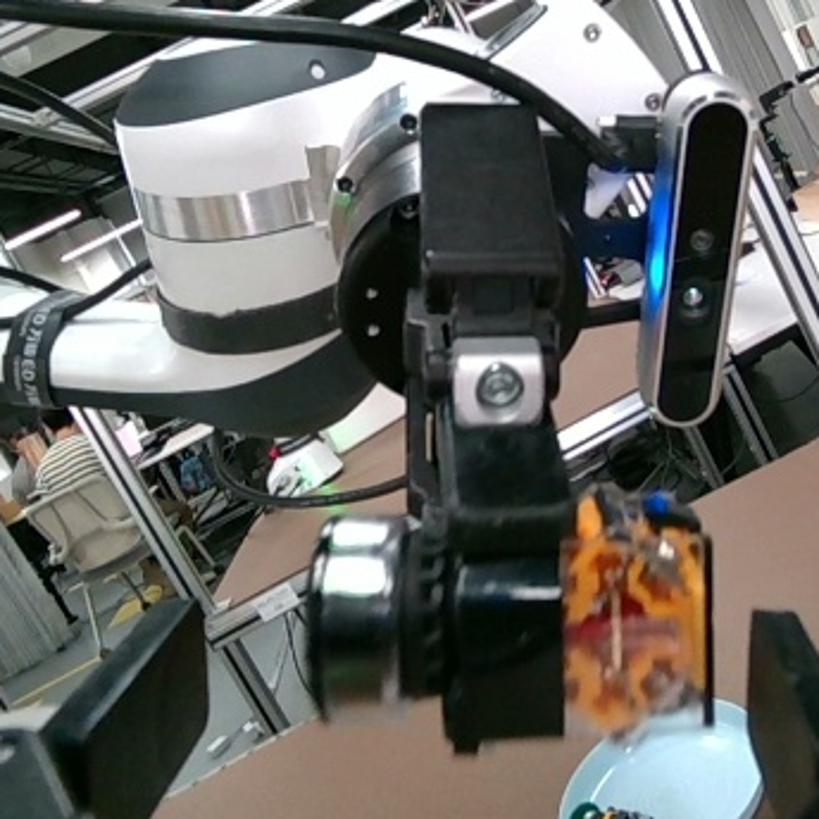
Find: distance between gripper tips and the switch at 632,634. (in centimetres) 3.7 centimeters
